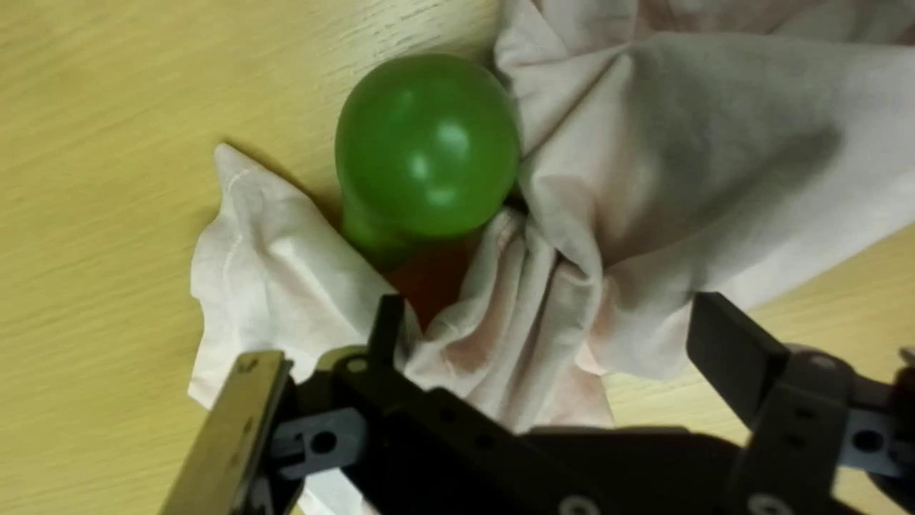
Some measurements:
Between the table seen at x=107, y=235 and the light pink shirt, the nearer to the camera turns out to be the light pink shirt.
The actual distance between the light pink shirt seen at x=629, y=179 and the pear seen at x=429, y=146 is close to 78 mm.
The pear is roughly 62 mm across.
